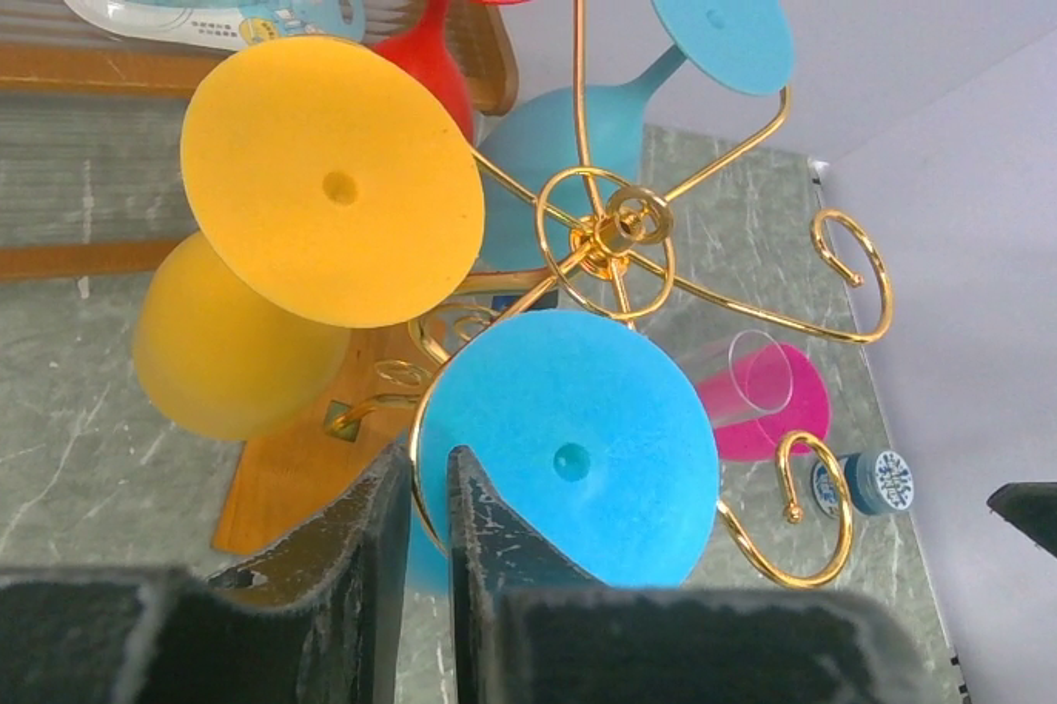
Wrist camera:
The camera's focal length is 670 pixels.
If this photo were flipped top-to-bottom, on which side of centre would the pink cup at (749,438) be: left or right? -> right
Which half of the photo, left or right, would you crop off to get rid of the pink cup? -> right
